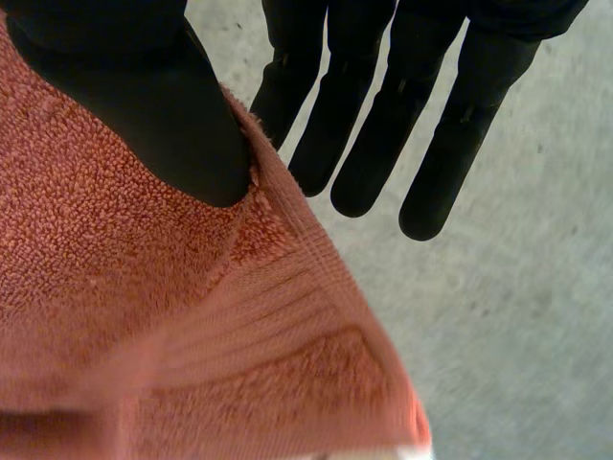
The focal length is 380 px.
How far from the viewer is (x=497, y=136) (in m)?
0.567

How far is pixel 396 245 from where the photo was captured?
608 mm

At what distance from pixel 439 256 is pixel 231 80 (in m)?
0.441

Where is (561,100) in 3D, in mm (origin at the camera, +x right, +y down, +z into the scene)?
(380, -186, 549)

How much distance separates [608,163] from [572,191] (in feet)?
0.201

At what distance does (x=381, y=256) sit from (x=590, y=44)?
0.427 meters

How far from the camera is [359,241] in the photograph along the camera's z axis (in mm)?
616

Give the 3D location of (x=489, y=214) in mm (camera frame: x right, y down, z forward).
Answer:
(289, -20, 581)

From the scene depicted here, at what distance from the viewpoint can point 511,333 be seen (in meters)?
0.596

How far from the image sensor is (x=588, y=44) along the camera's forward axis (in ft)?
1.759

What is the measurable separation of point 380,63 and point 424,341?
17.74 inches

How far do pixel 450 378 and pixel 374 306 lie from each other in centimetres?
17.3

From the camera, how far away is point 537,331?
23.21 inches

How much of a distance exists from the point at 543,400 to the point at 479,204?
33.3 centimetres

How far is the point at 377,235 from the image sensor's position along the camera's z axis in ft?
2.004

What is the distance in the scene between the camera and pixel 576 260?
1.869ft

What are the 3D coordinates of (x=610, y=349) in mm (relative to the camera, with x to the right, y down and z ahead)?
(474, 188, 576)

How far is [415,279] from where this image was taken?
0.610 meters
